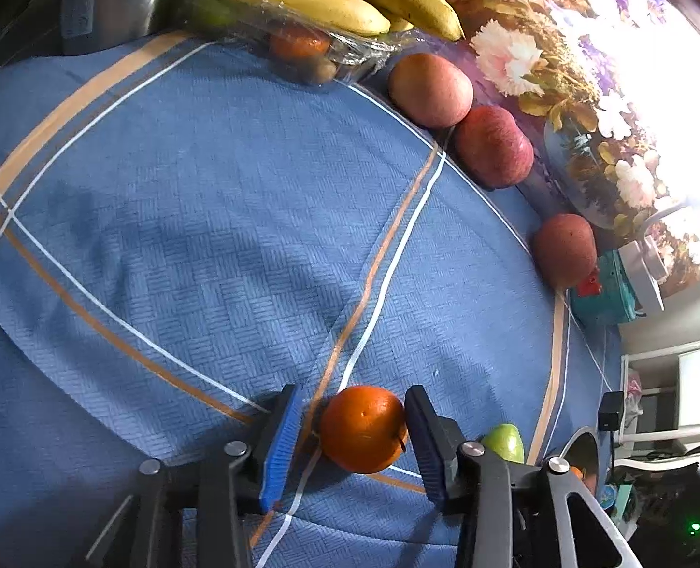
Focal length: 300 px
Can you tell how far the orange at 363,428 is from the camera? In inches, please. 4.0 in
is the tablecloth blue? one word Yes
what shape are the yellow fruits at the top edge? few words long and curved
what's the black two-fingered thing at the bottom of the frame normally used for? It's a robot gripper, used for grasping and picking up objects.
